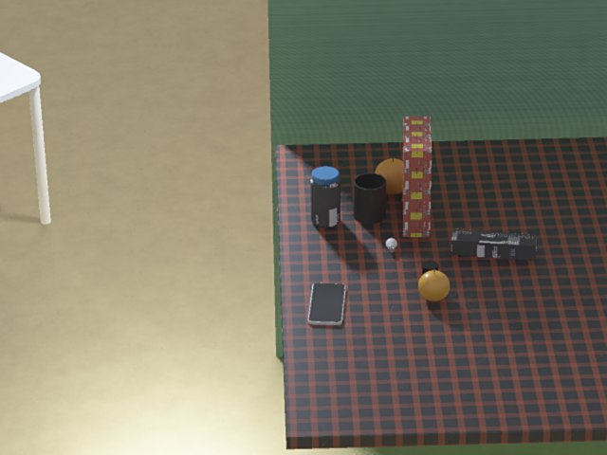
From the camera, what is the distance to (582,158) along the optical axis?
16.392ft

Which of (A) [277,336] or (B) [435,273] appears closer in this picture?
(B) [435,273]

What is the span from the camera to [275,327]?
5.411m

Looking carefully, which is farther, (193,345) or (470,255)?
(193,345)

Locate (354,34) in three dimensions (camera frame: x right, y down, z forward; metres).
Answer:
(0.118, -0.447, 4.985)

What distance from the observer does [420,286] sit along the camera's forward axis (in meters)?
4.478

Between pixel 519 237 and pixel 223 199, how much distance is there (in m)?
1.641

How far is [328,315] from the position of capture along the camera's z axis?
4.444 m

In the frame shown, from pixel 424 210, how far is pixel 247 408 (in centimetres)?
86.4

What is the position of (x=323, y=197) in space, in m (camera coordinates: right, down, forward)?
(0.045, -0.065, 4.704)

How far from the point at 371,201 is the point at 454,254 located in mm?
227

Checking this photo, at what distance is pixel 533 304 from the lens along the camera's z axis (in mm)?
4482

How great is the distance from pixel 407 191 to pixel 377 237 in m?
0.133

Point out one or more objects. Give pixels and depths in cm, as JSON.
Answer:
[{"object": "box", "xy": [493, 245], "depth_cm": 462.0}, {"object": "jar", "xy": [325, 197], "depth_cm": 470.4}]

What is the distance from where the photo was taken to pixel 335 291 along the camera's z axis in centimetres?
451.9

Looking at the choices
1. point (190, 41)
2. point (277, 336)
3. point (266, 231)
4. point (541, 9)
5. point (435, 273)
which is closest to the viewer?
point (435, 273)

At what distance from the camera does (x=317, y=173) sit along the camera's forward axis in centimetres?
470.5

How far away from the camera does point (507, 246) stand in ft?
15.148
